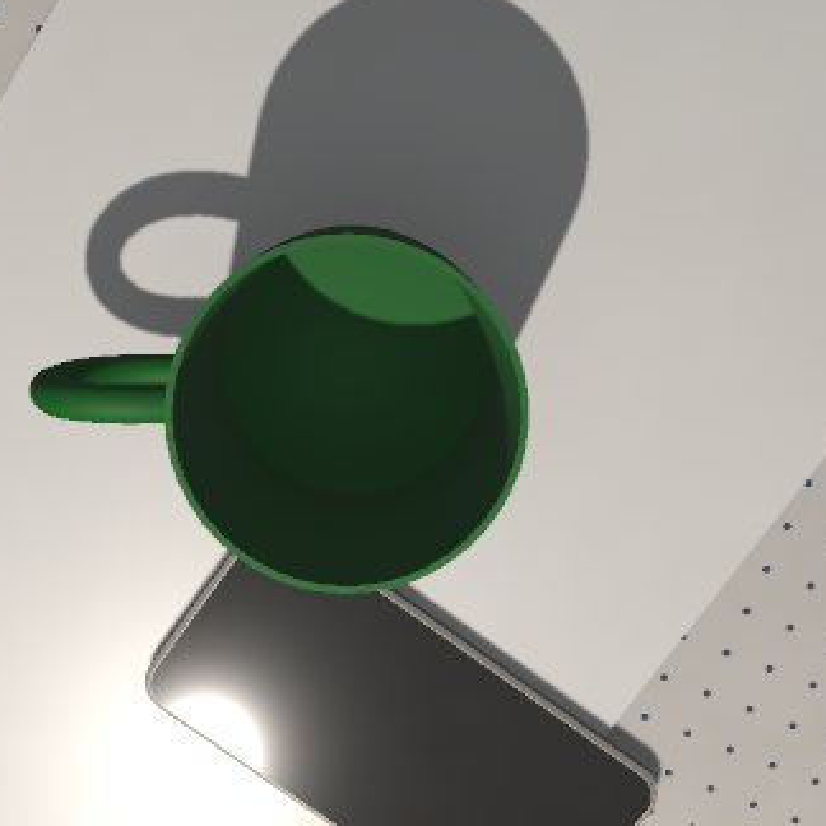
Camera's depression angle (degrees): 80
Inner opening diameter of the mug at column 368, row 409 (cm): 8.1
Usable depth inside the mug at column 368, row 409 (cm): 9.0
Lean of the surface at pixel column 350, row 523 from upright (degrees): 2
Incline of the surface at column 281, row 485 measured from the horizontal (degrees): 86
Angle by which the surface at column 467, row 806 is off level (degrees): 0
